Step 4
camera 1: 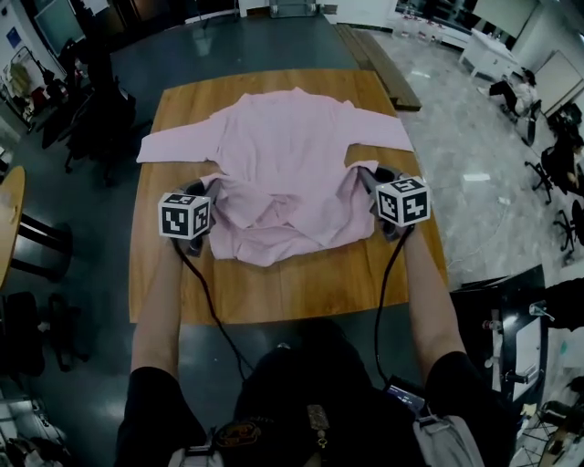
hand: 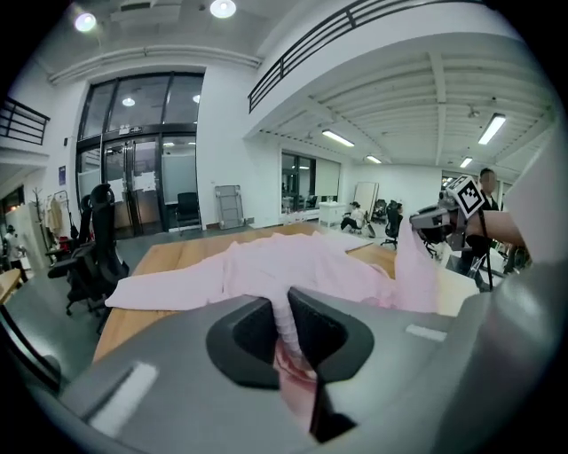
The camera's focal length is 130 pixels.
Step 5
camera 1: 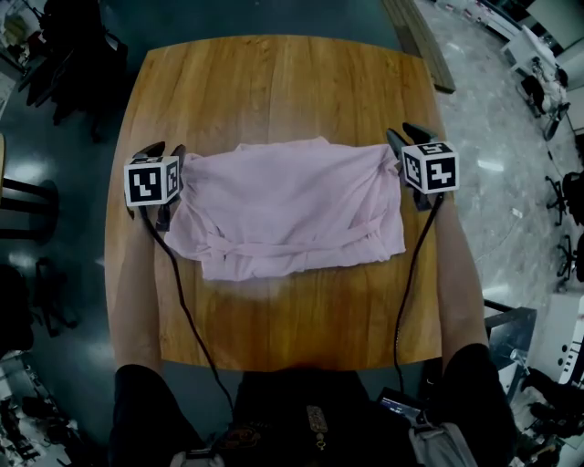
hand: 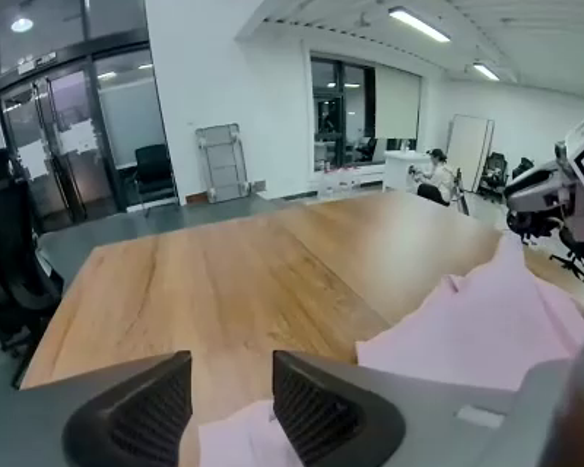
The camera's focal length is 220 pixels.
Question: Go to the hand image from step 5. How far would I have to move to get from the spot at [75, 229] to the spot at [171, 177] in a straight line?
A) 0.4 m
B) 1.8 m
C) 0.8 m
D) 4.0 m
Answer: B)

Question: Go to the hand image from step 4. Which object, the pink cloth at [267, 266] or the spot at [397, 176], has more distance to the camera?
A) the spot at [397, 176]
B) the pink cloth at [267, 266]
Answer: A)

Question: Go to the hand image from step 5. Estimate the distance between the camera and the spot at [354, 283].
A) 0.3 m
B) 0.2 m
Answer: A)

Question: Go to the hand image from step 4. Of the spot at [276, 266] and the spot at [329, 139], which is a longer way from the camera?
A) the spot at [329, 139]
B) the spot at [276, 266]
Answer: A)

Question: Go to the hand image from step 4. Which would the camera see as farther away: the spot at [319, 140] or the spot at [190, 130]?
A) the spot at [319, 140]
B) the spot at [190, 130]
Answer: A)

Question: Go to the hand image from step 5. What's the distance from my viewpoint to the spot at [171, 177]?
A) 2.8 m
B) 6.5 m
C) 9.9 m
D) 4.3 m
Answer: A)

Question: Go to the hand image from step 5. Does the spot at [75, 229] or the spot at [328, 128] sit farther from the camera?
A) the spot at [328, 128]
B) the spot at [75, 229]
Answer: A)

